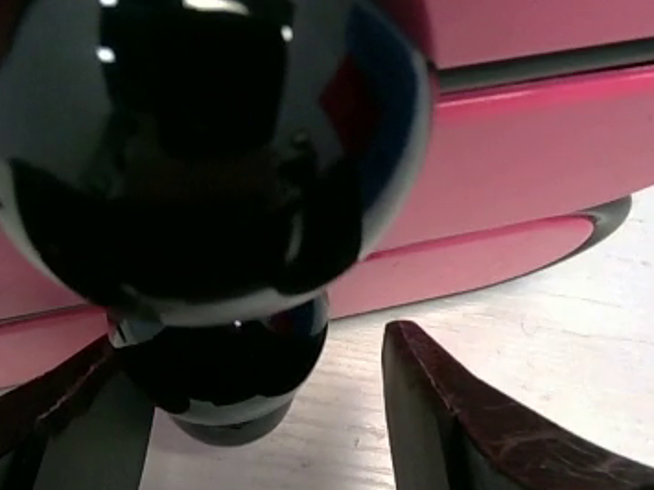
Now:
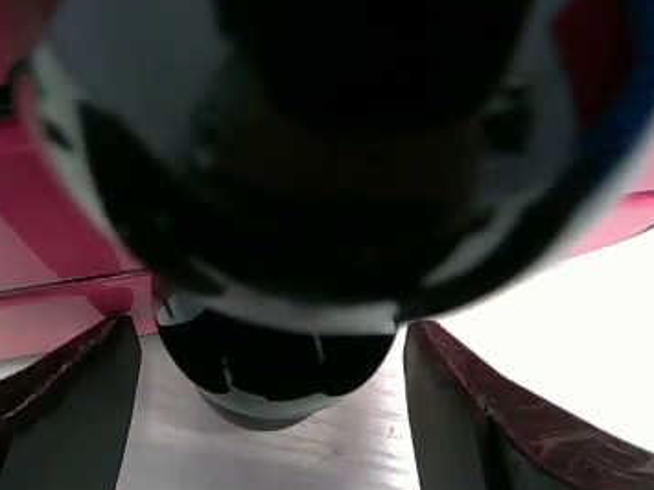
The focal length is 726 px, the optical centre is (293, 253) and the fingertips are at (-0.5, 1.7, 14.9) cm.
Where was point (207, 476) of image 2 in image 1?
out of view
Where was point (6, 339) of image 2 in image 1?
out of view
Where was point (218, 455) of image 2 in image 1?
[192, 473]
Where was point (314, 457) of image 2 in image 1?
[283, 471]
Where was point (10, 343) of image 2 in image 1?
out of view
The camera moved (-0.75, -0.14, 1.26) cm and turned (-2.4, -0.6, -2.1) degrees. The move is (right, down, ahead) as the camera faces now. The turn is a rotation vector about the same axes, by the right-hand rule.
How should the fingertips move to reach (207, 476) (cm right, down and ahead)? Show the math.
In image 1: out of view, so can't triangulate
Depth ≈ 17.1 cm
Right of the camera = (x - centre x) × depth / focal length = (207 - 293) × 17.1 / 726 = -2.0 cm
Down from the camera = (y - centre y) × depth / focal length = (476 - 253) × 17.1 / 726 = 5.3 cm
From the fingertips = (right, down, depth) - fingertips = (-2.0, 5.3, 17.1) - (-0.5, 1.7, 14.9) = (-1.5, 3.6, 2.2) cm
Is that point where the fingertips would close? no
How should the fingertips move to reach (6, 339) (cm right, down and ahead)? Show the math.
In image 1: out of view, so can't triangulate
Depth ≈ 14.3 cm
Right of the camera = (x - centre x) × depth / focal length = (6 - 293) × 14.3 / 726 = -5.7 cm
Down from the camera = (y - centre y) × depth / focal length = (339 - 253) × 14.3 / 726 = 1.7 cm
From the fingertips = (right, down, depth) - fingertips = (-5.7, 1.7, 14.3) - (-0.5, 1.7, 14.9) = (-5.2, 0.0, -0.6) cm
Is that point where the fingertips would close? no
